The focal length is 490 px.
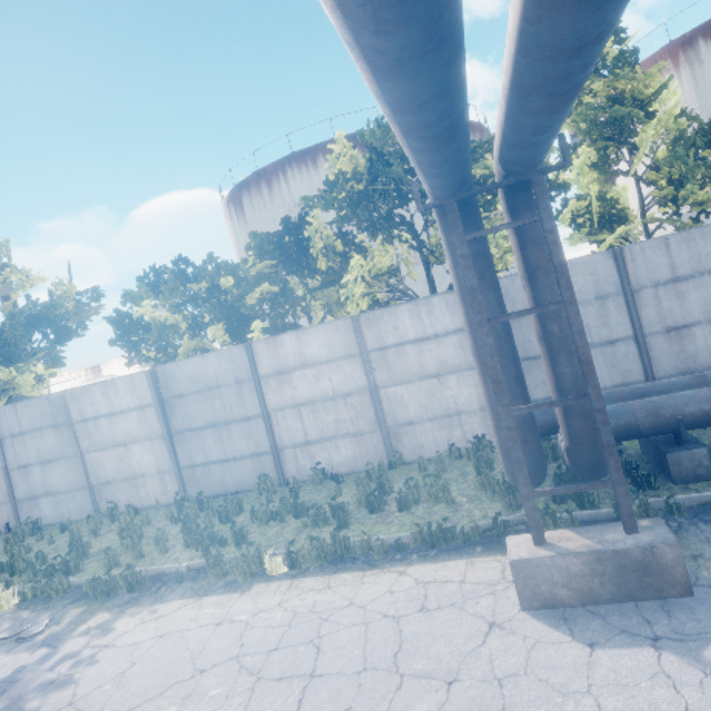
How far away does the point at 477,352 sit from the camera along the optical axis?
6469 millimetres

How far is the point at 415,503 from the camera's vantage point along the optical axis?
9.60 meters

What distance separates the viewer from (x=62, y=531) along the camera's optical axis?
45.3ft

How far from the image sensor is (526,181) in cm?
568

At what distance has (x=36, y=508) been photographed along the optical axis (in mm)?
14952

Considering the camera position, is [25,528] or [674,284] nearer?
[674,284]

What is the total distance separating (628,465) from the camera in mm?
8463

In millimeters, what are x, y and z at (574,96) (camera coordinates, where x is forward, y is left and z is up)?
(3254, -1510, 1793)

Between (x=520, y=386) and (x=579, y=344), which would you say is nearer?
(x=579, y=344)

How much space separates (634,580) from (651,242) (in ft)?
23.1

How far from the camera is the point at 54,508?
14783mm

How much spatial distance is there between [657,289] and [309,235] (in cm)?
877

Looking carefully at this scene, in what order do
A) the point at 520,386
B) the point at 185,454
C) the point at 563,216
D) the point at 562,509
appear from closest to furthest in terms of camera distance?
the point at 520,386 < the point at 562,509 < the point at 185,454 < the point at 563,216

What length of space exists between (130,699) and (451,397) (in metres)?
7.81

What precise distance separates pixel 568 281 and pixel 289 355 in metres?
7.96

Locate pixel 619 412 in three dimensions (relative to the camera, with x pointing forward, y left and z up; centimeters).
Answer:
(797, -415, -86)

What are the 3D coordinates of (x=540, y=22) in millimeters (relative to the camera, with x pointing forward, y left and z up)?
(2256, -901, 1624)

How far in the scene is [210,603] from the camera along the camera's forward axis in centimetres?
803

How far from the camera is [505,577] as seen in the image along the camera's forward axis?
6.72 meters

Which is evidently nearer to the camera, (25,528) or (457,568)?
(457,568)

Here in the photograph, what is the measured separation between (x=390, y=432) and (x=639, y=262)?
21.3ft

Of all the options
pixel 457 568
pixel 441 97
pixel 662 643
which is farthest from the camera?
pixel 457 568

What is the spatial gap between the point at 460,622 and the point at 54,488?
43.2 feet
